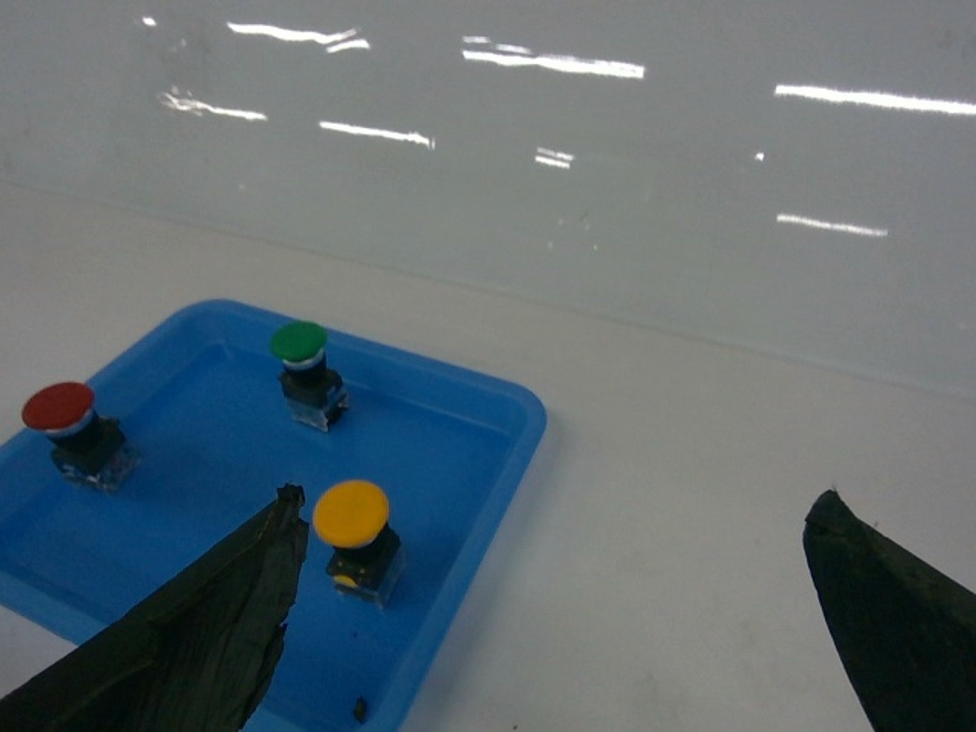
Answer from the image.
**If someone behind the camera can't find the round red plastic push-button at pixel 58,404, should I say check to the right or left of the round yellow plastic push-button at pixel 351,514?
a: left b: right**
a

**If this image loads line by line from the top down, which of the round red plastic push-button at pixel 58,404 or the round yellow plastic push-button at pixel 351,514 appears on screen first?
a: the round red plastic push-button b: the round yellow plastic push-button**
a

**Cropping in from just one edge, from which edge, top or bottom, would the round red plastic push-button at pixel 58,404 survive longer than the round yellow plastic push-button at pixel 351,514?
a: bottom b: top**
a

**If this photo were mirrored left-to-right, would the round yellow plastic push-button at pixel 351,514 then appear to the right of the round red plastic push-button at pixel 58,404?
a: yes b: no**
b

